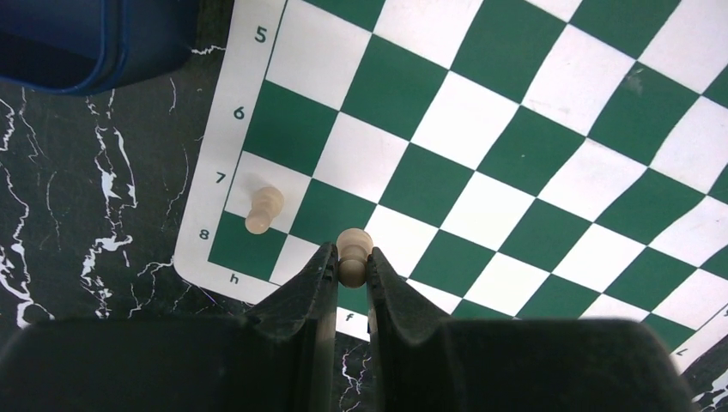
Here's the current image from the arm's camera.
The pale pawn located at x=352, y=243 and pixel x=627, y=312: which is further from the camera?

Pixel x=627, y=312

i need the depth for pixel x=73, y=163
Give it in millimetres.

191mm

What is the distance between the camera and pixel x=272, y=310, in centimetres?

8.1cm

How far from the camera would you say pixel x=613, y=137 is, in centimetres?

17.6cm

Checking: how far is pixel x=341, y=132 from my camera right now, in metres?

0.179m

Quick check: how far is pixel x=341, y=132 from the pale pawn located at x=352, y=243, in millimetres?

59mm

